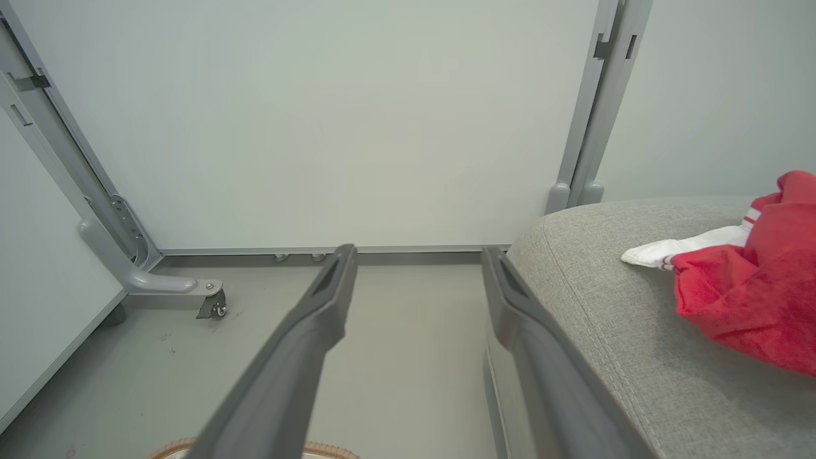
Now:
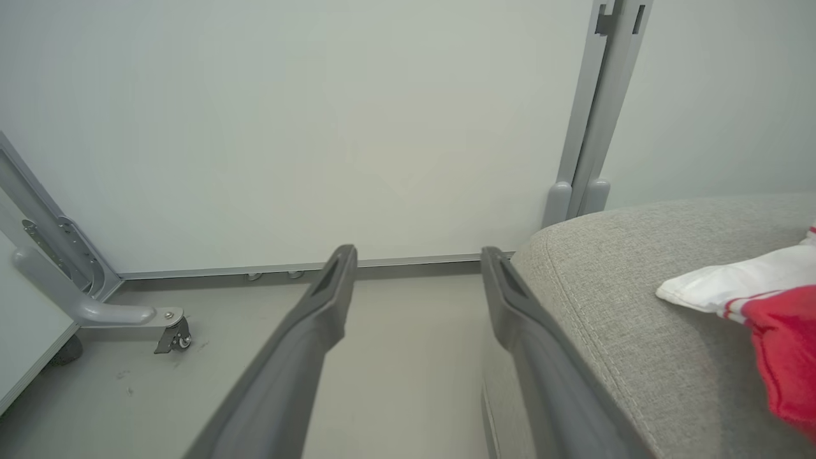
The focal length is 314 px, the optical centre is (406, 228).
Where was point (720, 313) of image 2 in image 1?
[660, 266]
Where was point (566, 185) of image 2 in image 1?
[565, 186]
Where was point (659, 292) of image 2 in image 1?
[623, 257]
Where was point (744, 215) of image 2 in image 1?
[699, 208]
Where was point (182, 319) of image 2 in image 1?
[221, 290]
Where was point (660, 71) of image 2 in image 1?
[649, 91]
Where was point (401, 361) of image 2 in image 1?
[413, 334]
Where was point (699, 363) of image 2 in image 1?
[646, 302]
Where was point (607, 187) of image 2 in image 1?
[601, 190]
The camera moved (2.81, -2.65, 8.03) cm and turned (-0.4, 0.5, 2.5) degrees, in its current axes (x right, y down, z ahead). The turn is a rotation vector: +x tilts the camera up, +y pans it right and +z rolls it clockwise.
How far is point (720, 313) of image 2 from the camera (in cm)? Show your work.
In image 1: (660, 266)
Lens distortion: too large to triangulate
Depth by eye ≈ 16.2 cm
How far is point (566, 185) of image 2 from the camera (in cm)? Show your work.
In image 1: (565, 186)
Lens distortion: small
Without the rotation = (565, 186) rotated by (0.4, -0.5, -2.5) degrees = (560, 177)
Shift in y = 177 − 185 = -8 px, too small to triangulate
Depth by eye ≈ 55.0 cm
